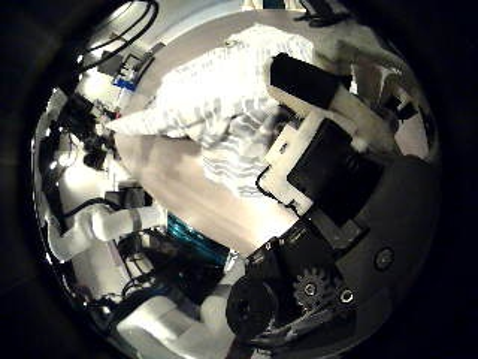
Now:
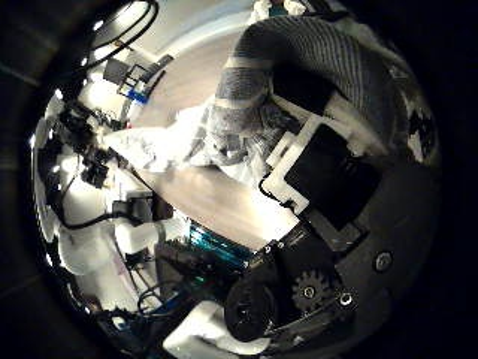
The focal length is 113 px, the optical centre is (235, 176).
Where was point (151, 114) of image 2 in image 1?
[138, 101]
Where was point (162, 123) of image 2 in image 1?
[144, 108]
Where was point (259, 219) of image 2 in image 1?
[226, 208]
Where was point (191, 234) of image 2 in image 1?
[170, 223]
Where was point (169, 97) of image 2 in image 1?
[153, 82]
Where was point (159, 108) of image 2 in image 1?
[144, 94]
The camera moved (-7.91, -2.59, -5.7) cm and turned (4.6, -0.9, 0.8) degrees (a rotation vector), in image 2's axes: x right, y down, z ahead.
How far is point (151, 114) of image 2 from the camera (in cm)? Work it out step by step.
Match in image 1: (138, 101)
Lens distortion: too large to triangulate
Estimated depth ≈ 65.6 cm
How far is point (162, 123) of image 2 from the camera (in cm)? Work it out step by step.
Match in image 1: (144, 108)
Lens distortion: too large to triangulate
Estimated depth ≈ 55.2 cm
